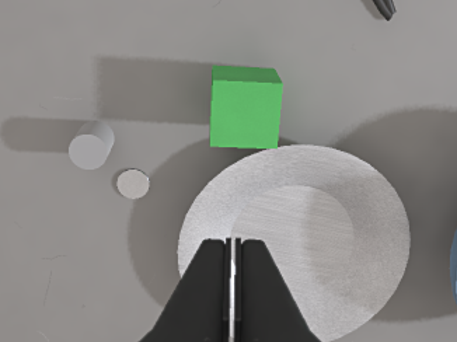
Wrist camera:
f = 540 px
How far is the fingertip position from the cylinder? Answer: Around 18 centimetres.
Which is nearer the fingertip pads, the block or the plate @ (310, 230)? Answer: The block.
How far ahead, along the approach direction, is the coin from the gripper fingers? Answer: Around 18 centimetres.
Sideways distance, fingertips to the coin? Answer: Left: 6 centimetres.
